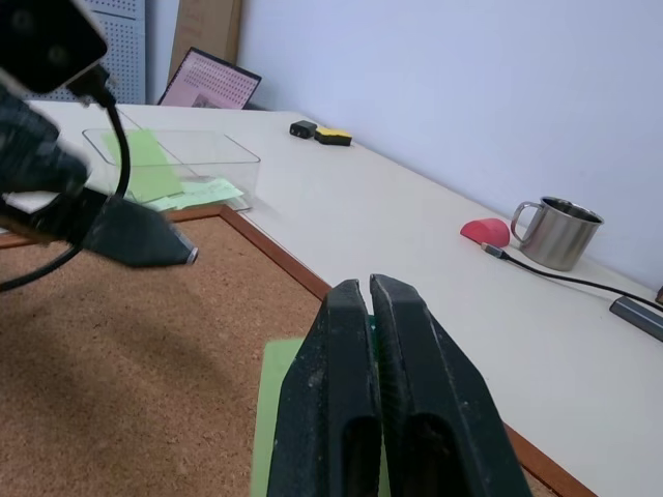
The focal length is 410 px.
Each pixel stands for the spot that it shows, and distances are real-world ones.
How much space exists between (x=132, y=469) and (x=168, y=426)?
2.3 cm

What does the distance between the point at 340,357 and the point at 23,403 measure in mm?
183

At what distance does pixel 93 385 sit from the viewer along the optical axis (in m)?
0.193

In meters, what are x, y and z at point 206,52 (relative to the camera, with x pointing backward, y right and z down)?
(-1.077, -0.321, -0.526)

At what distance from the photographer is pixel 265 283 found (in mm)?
303

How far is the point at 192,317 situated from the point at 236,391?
0.063 m

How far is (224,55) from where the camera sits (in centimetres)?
102.7

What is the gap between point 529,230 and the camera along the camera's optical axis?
515mm

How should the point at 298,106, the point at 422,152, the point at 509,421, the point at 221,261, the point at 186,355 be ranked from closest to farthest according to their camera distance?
the point at 186,355, the point at 509,421, the point at 221,261, the point at 422,152, the point at 298,106

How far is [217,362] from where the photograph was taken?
0.736ft

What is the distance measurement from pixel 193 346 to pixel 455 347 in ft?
0.625

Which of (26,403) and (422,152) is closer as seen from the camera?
(26,403)

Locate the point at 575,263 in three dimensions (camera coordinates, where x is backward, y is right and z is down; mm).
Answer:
(-506, 310, 17)

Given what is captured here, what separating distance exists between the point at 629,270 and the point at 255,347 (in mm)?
535

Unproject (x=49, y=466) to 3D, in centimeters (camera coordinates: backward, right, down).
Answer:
(-15.8, -10.9, 8.5)

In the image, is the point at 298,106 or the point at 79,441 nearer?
the point at 79,441

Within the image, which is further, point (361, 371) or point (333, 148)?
point (333, 148)

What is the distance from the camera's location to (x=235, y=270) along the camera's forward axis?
12.08 inches

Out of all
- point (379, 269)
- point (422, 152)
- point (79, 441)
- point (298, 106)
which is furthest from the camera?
point (298, 106)

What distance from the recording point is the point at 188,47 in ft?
3.722

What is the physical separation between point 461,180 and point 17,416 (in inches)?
25.86

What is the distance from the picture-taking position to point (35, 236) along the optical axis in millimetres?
191

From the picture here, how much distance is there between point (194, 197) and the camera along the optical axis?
1.300ft
